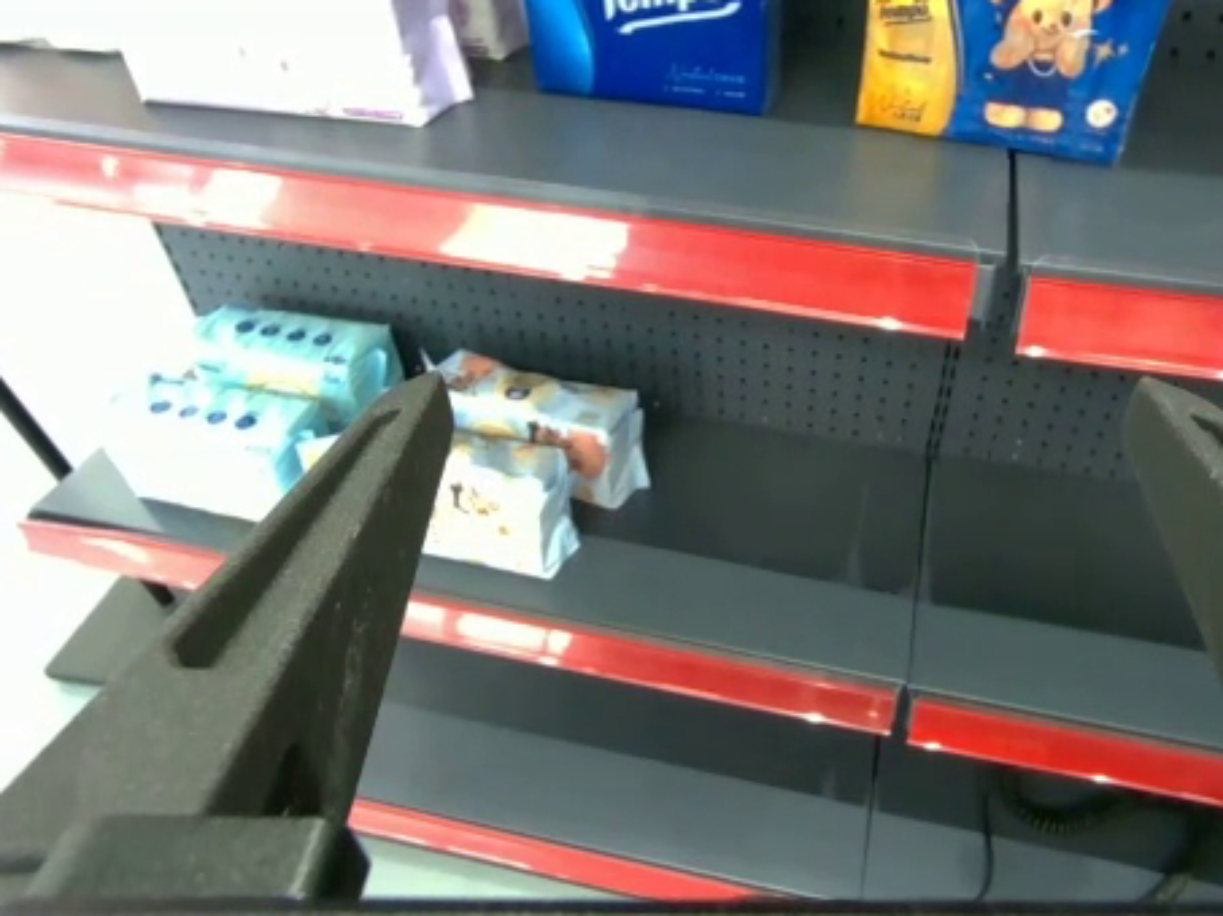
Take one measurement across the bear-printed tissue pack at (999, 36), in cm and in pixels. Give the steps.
Actual span: about 15.0 cm
Opposite edges: (870, 23), (1149, 53)
Span in the image = sqrt((1149 - 870)^2 + (53 - 23)^2) = 281 px
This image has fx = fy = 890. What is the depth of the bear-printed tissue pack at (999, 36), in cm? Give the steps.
Distance from the camera = focal length * actual span / span in the image = 890 * 15.0 / 281 = 47.5 cm
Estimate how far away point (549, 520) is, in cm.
72.6
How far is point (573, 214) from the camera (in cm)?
46.0
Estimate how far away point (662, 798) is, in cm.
97.2
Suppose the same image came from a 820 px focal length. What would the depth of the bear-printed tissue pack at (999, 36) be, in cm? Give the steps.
Distance from the camera = focal length * actual span / span in the image = 820 * 15.0 / 281 = 43.8 cm
